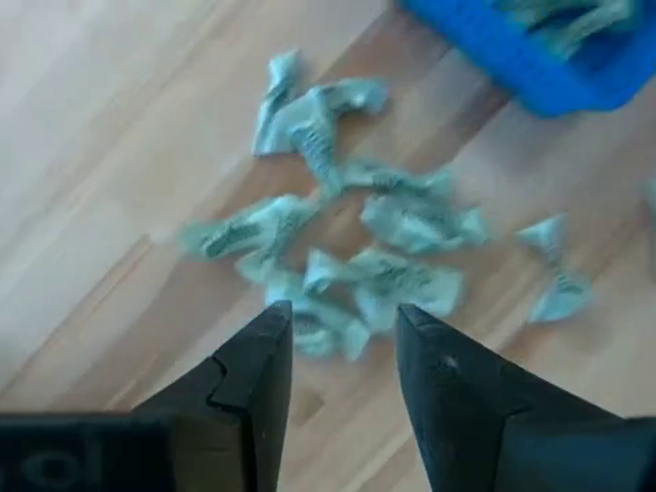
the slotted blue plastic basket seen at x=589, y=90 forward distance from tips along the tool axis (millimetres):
111
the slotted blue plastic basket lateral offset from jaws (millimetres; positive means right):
114
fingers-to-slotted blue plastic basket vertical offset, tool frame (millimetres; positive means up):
55
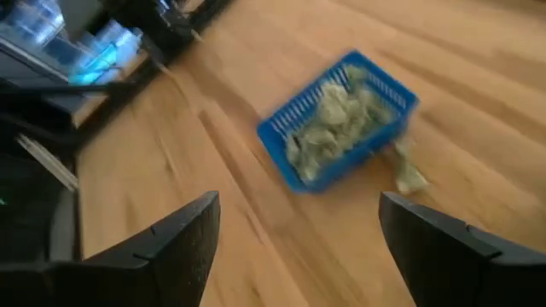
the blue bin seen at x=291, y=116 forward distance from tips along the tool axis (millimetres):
252
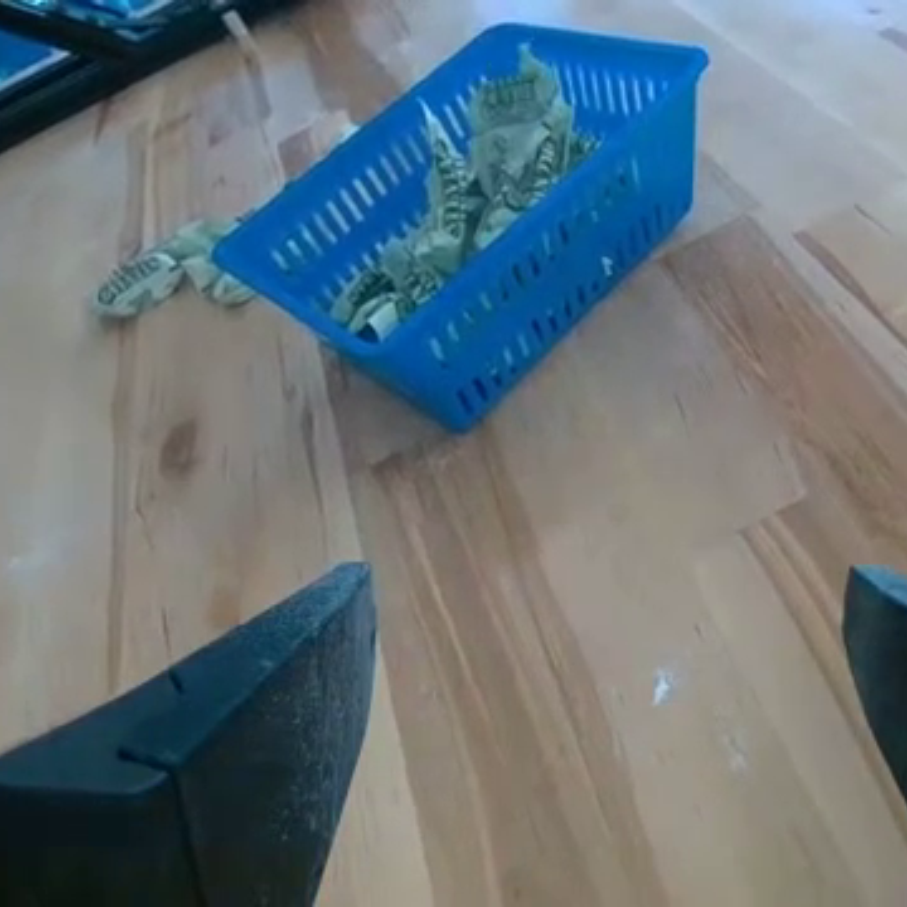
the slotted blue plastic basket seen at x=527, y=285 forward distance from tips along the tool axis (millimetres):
173
